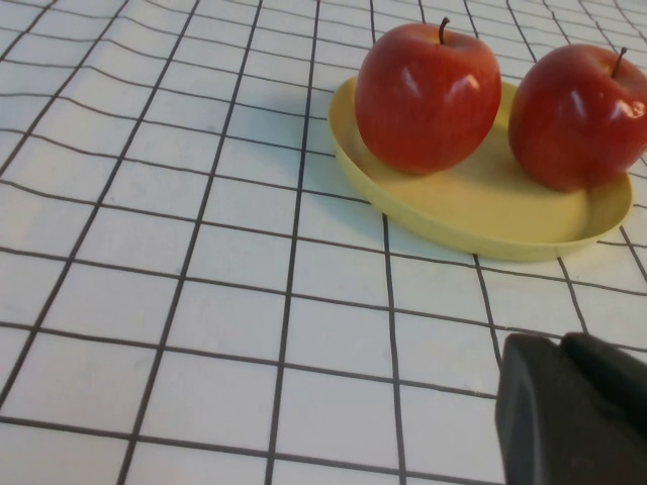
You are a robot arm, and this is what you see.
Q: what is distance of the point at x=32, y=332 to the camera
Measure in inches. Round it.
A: 9 inches
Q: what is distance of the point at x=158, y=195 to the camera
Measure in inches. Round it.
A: 12 inches
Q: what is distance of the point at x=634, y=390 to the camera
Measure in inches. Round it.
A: 3 inches
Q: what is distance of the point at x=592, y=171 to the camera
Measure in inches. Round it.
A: 14 inches
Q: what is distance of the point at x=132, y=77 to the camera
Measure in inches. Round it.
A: 16 inches
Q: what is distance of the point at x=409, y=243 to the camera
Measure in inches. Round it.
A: 13 inches
